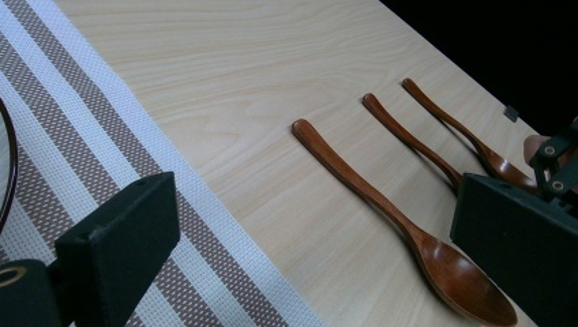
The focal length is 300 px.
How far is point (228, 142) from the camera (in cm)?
18.9
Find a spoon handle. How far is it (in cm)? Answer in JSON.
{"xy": [304, 131], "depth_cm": 21.5}
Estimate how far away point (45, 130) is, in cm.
14.5
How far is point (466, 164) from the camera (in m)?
0.30
